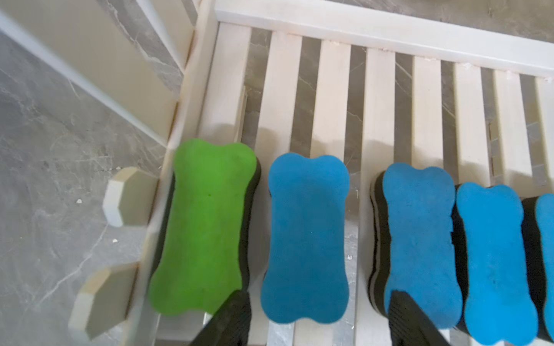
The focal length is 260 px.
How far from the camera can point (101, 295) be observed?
103 mm

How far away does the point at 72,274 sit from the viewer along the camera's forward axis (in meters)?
0.268

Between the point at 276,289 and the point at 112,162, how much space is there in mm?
240

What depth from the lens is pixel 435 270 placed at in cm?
11.5

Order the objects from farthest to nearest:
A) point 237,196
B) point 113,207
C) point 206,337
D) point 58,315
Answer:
1. point 58,315
2. point 237,196
3. point 113,207
4. point 206,337

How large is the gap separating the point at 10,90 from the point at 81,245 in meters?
0.169

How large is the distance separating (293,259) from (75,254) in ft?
0.803

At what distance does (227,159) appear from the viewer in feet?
0.419

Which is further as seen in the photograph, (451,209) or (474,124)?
(474,124)

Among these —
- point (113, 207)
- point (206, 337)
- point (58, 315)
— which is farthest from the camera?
point (58, 315)

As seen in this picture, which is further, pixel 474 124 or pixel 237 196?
pixel 474 124

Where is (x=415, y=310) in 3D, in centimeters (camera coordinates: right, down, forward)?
(4.4, 4.0, 7.7)

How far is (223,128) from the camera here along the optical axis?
15.2 centimetres

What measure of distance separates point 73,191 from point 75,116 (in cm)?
7.2

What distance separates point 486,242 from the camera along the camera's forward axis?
0.117 meters

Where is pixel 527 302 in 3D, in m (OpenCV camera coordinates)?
(0.123, 0.060, 0.111)

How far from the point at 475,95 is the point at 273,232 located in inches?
6.20

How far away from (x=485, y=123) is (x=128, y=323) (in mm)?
219

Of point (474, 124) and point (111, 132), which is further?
point (111, 132)

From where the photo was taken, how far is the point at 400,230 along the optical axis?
120 mm

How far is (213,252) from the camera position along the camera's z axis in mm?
119

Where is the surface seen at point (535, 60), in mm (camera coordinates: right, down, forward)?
(183, -75, 153)

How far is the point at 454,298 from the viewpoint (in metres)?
0.113
